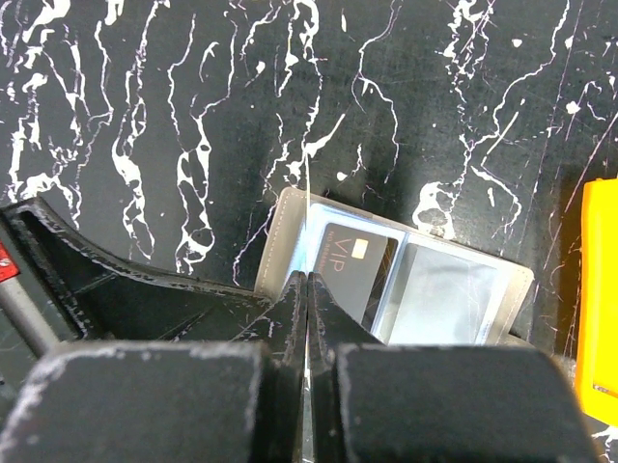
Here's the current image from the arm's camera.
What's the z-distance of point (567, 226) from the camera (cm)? It's about 21.6cm away.
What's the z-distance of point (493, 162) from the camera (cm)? It's about 22.2cm away.
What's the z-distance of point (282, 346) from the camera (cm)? It's about 7.9cm away.
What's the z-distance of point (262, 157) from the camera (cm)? It's about 25.2cm away.
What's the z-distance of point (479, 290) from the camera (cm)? It's about 22.8cm away.
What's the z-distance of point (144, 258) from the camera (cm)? It's about 27.6cm away.
